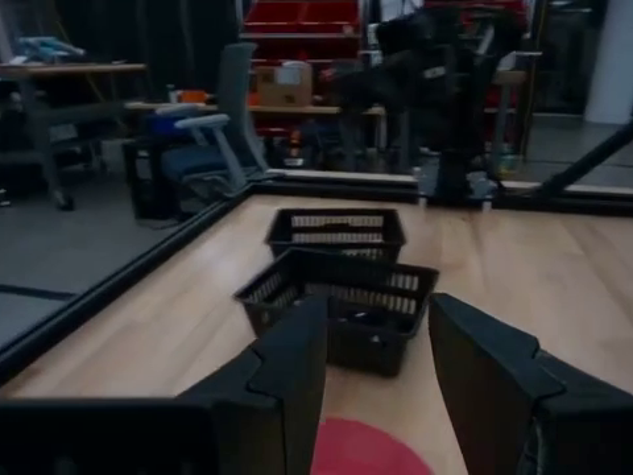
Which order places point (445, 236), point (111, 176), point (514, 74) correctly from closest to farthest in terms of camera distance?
point (445, 236) < point (514, 74) < point (111, 176)

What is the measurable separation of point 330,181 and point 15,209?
3411 millimetres

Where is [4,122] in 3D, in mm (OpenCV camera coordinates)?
(-2280, -846, 3305)

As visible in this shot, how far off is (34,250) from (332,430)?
294.0 cm

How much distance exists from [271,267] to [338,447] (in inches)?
8.01

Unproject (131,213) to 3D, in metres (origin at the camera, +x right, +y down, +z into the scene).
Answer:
(-1.328, -0.175, 3.187)

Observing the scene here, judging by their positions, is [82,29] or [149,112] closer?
[149,112]

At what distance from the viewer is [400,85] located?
1.664 ft

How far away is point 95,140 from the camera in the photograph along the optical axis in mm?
3712

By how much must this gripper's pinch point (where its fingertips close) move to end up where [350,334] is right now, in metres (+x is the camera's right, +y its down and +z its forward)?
(0.008, 0.055, 0.220)

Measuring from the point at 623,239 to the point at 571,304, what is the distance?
0.23m

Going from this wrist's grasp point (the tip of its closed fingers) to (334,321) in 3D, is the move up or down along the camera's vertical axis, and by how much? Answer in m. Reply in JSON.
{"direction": "down", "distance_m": 0.045}

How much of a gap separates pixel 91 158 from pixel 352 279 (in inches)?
162.22

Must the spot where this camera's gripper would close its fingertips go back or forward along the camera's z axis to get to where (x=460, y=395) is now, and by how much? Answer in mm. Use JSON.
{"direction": "back", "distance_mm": 23}

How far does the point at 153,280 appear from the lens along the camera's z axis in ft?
1.70

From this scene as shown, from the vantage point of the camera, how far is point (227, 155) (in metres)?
2.24

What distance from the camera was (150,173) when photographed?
2890 mm

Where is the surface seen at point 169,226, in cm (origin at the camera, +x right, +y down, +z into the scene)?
(-97.9, -7.4, 294.8)

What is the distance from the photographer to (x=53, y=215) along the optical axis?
10.542 ft

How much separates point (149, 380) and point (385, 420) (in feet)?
0.64

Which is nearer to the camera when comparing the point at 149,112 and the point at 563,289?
the point at 563,289

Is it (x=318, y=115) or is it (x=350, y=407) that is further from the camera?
(x=318, y=115)

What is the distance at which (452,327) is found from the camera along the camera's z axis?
8.7 cm

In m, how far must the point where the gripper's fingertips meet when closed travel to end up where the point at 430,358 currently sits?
0.28

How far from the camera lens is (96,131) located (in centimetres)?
372.7

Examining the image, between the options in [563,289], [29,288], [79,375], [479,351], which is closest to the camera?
[479,351]

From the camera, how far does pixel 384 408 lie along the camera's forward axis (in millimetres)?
316
